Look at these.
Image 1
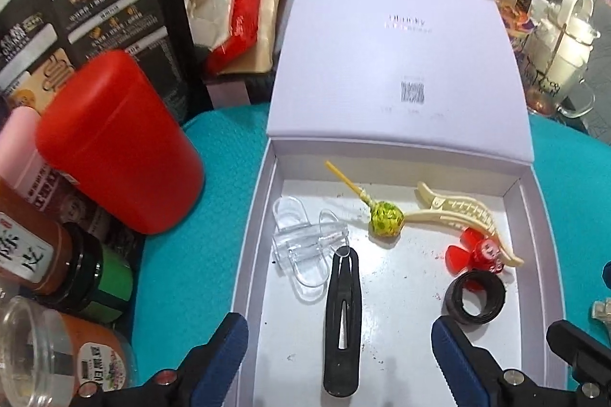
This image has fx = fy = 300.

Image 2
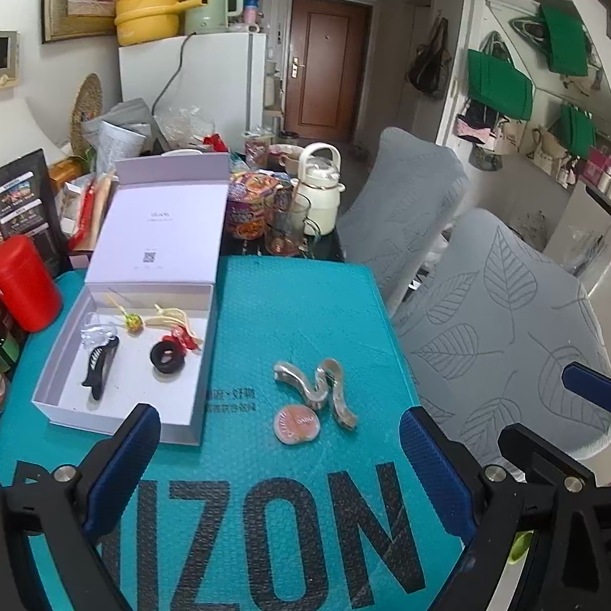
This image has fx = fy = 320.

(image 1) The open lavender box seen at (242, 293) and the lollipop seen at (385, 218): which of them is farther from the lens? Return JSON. {"result": "lollipop"}
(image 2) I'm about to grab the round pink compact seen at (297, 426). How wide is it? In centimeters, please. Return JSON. {"result_cm": 5.6}
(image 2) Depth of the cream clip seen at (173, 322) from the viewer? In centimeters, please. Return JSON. {"result_cm": 45.8}
